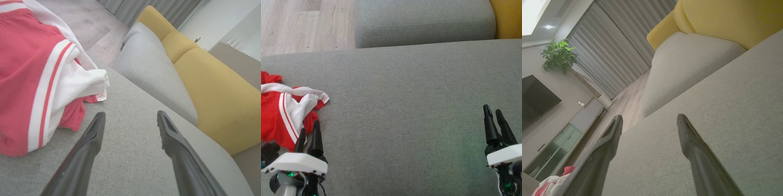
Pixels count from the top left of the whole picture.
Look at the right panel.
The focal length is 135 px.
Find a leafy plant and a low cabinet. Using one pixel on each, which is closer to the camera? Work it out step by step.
Leafy plant: at (558, 54), depth: about 301.5 cm
Low cabinet: at (566, 141), depth: about 217.4 cm
Comparison: 217.4 < 301.5
Answer: low cabinet
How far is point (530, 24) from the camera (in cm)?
267.9
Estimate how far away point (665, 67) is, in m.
0.911
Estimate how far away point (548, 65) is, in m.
3.012
